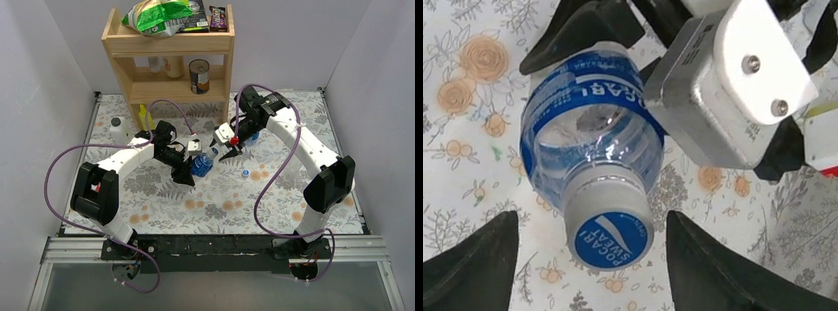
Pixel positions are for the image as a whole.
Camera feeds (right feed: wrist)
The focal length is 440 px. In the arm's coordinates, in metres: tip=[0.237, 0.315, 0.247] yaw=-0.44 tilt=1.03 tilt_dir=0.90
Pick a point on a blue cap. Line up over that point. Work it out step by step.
Blue cap: pixel (615, 237)
Spot straight below the gripper: (591, 221)
Gap right in the picture ≈ 0.006 m
Gap up in the picture ≈ -0.005 m
Picture right, in the arm's axes = (cos(yaw), sin(yaw)) = (cos(-0.44), sin(-0.44)) = (0.905, -0.426)
Picture up, in the arm's axes = (-sin(yaw), cos(yaw)) = (0.426, 0.905)
Move = gap right × picture right + gap up × picture up = 0.006 × (0.905, -0.426) + (-0.005) × (0.426, 0.905) = (0.003, -0.007) m
Goal = tip + move = (0.237, 0.315) + (0.003, -0.007) = (0.240, 0.308) m
Length of the move = √(0.003² + (-0.007)²) = 0.008 m
Lined up already (within 0.02 m)? 0.008 < 0.02, so yes
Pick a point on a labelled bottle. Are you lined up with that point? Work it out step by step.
Labelled bottle: pixel (592, 122)
Spot straight below the gripper: (591, 221)
Gap right in the picture ≈ 0.006 m
Gap up in the picture ≈ 0.037 m
Picture right, in the arm's axes = (cos(yaw), sin(yaw)) = (cos(-0.44), sin(-0.44)) = (0.905, -0.426)
Picture up, in the arm's axes = (-sin(yaw), cos(yaw)) = (0.426, 0.905)
Move = gap right × picture right + gap up × picture up = 0.006 × (0.905, -0.426) + 0.037 × (0.426, 0.905) = (0.021, 0.031) m
Goal = tip + move = (0.237, 0.315) + (0.021, 0.031) = (0.258, 0.346) m
Length of the move = √(0.021² + 0.031²) = 0.037 m
Lined up (within 0.02 m)? 0.037 ≥ 0.02, so no
